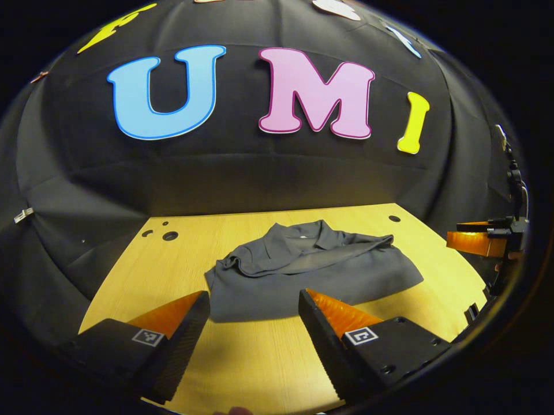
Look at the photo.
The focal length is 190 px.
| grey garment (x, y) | x=314, y=271 |
